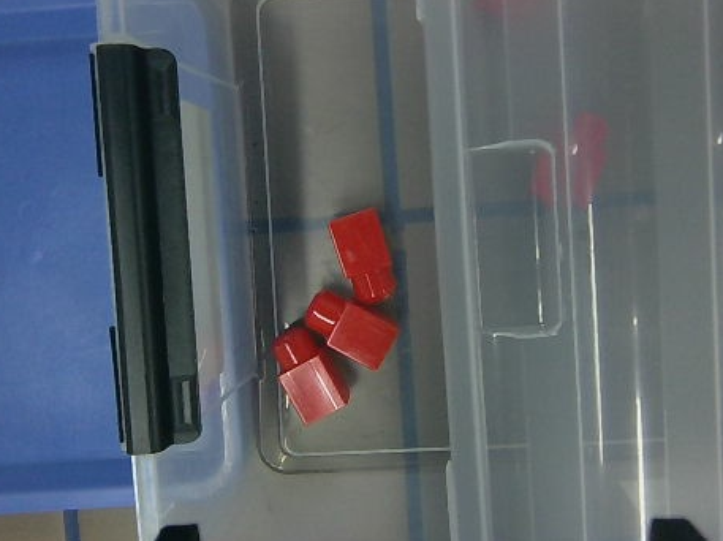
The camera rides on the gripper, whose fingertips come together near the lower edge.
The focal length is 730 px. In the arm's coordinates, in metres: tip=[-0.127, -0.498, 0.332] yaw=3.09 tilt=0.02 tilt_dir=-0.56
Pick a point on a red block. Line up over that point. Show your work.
Red block: pixel (353, 329)
Where the gripper would land: (390, 317)
Offset right in the picture: about -0.023 m
Offset up in the picture: about -0.007 m
Picture right, in the arm's axes = (cos(yaw), sin(yaw)) = (cos(3.09), sin(3.09)) = (-0.999, 0.052)
Picture up, in the arm's axes = (-sin(yaw), cos(yaw)) = (-0.052, -0.999)
Move = offset right * picture right + offset up * picture up = -0.023 * (-0.999, 0.052) + (-0.007) * (-0.052, -0.999) = (0.023, 0.006) m
Goal = tip + move = (-0.127, -0.498) + (0.023, 0.006) = (-0.104, -0.492) m
Distance to move = sqrt(0.023^2 + 0.006^2) = 0.024 m
Lined up to begin with (within 0.02 m)? 0.024 >= 0.02, so no
